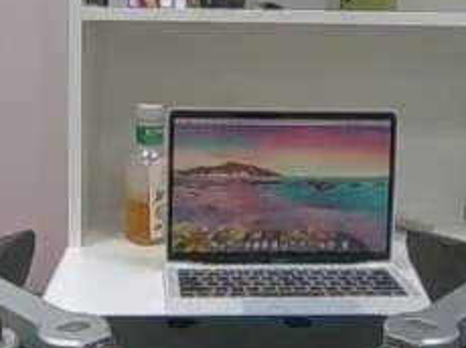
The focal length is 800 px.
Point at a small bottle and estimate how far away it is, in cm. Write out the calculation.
Pixel: (144, 189)
Opposite edges: (145, 104), (145, 243)
Size in the image = 243 - 104 = 139 px
Physical size ~ 20.3 cm
Depth = focal length * physical size / size in the image = 800 * 20.3 / 139 = 116.8 cm
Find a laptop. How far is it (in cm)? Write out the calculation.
Pixel: (280, 229)
Opposite edges: (171, 212), (392, 214)
Size in the image = sqrt((392 - 171)**2 + (214 - 212)**2) = 221 px
Physical size ~ 29.2 cm
Depth = focal length * physical size / size in the image = 800 * 29.2 / 221 = 105.7 cm
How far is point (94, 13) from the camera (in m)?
1.130
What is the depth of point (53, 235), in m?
1.391
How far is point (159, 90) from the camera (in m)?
1.377
